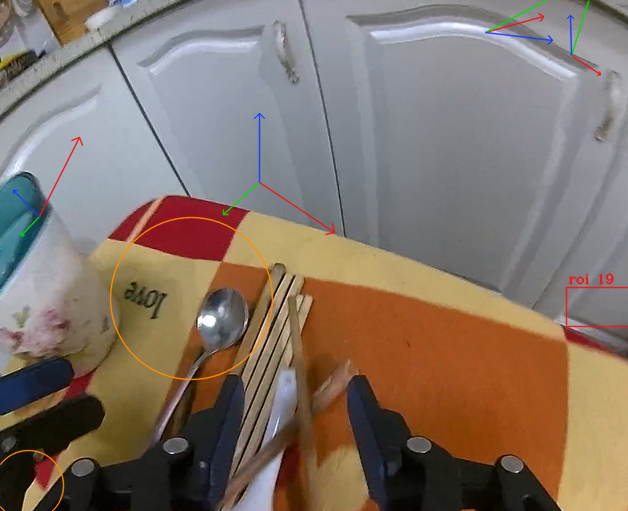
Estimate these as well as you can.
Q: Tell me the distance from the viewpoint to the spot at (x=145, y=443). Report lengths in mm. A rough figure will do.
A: 158mm
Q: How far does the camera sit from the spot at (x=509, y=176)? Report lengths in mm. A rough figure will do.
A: 405mm
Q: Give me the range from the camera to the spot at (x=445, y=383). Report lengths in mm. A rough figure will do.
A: 160mm
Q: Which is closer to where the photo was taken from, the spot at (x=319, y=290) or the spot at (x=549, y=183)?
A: the spot at (x=319, y=290)
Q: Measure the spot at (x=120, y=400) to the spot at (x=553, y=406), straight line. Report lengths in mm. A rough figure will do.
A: 292mm
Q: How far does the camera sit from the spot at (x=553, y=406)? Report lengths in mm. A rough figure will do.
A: 134mm
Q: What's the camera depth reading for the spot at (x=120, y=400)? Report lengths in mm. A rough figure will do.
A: 182mm
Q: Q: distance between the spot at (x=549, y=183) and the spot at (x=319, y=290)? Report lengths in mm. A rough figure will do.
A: 403mm
